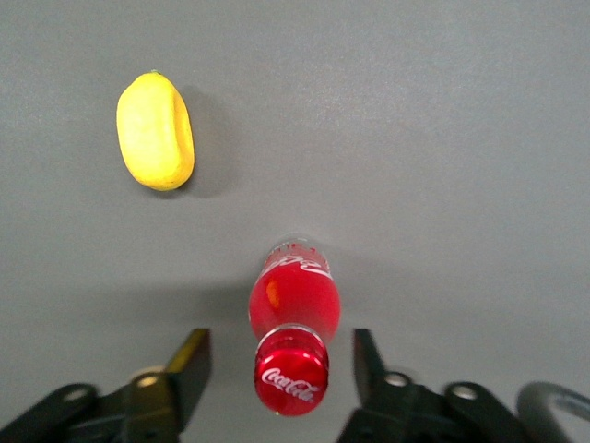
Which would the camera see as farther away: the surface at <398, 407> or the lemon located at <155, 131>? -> lemon located at <155, 131>
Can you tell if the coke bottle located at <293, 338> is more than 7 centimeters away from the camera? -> Yep
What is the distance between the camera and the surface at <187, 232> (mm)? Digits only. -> 295
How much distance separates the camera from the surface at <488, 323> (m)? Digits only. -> 0.309
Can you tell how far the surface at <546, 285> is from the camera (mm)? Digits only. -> 307
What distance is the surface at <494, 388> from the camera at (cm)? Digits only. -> 31.6
